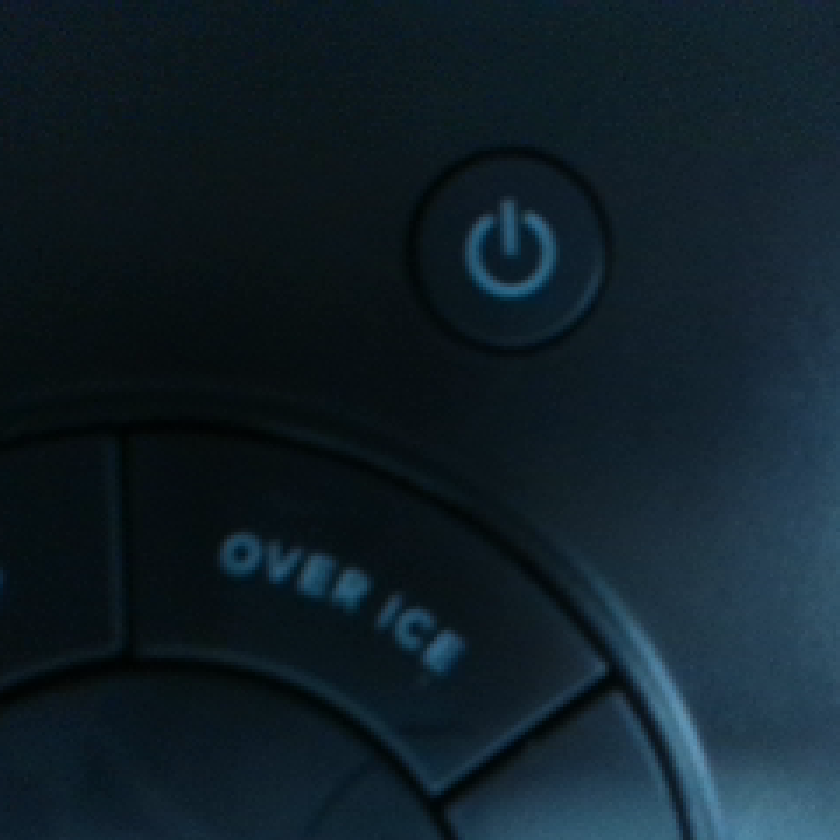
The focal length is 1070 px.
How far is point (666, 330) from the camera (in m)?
0.066
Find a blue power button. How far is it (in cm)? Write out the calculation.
Position in the image: (509, 236)
Endpoints: (511, 155), (511, 348)
Size in pixels = 348 - 155 = 193 px
Real size ~ 1.2 cm
Distance from the camera = focal length * real size / size in pixels = 1070 * 1.2 / 193 = 6.7 cm
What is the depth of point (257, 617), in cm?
6.3
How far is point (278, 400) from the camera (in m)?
0.063
